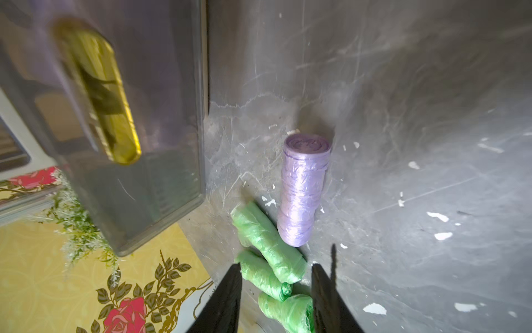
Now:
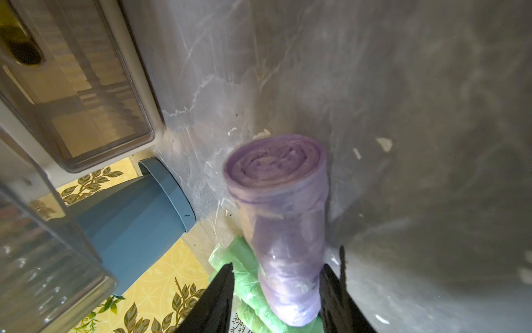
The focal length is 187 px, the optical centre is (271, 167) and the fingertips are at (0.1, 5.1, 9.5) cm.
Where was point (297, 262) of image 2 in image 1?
[309, 196]
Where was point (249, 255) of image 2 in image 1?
[259, 213]
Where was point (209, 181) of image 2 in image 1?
[237, 158]
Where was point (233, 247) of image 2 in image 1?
[249, 206]
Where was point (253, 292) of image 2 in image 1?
[262, 236]
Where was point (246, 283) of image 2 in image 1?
[257, 230]
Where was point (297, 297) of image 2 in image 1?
[302, 221]
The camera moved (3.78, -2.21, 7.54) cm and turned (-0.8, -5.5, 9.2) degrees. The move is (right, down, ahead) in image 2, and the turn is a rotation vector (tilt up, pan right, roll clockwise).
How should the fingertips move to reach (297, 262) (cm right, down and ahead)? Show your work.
Same point in image 1: (309, 196)
Lens distortion: small
Corrected for the turn = (309, 196) rotated by (0.8, 5.5, -9.2) degrees = (332, 186)
Parallax in y = 186 − 262 = -76 px
Pixels from centre = 186 − 167 = 19 px
Depth = (focal length × move down − pixels from centre × move ahead) / parallax = (187 × (-2.21) − 19 × 7.54) / (-76) = (-413.27 − 143.26) / (-76) = -556.53 / (-76) = 7.3 cm
Right of the camera ≈ 1.0 cm
Down from the camera ≈ 3.5 cm
Offset = (right, down, depth) − fingertips = (1.0, 3.5, 7.3) − (0.1, 5.1, 9.5) = (0.9, -1.6, -2.2) cm
Would the fingertips close on that exact spot? no
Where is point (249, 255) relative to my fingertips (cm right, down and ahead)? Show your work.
Same point in image 1: (259, 213)
Lens distortion: small
Corrected for the turn = (259, 213) rotated by (0.8, 5.5, -9.2) degrees = (284, 210)
Parallax in y = 210 − 255 = -45 px
Pixels from centre = 210 − 167 = 43 px
Depth = (focal length × move down − pixels from centre × move ahead) / parallax = (187 × (-2.21) − 43 × 7.54) / (-45) = (-413.27 − 324.22) / (-45) = -737.49 / (-45) = 16.4 cm
Right of the camera ≈ -2.0 cm
Down from the camera ≈ 7.2 cm
Offset = (right, down, depth) − fingertips = (-2.0, 7.2, 16.4) − (0.1, 5.1, 9.5) = (-2.1, 2.1, 6.9) cm
Would the fingertips close on that exact spot? no
